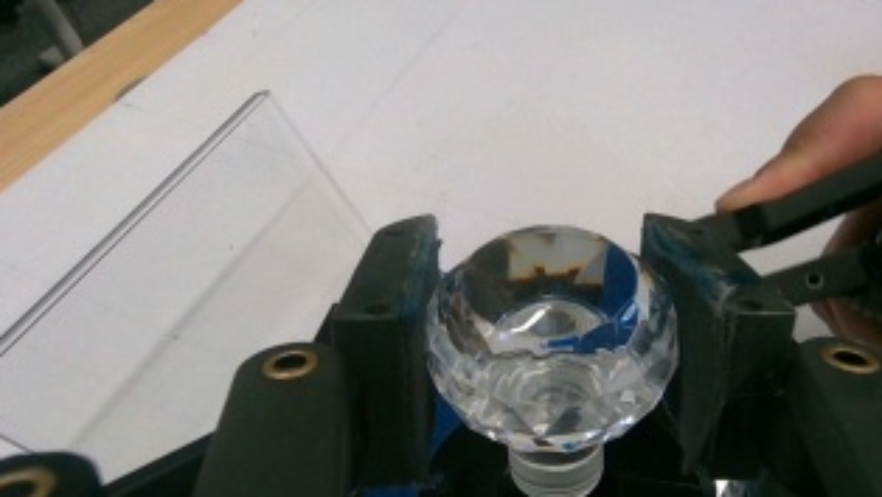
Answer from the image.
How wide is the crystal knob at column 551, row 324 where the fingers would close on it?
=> 4 cm
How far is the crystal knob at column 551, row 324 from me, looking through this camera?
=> 9 cm
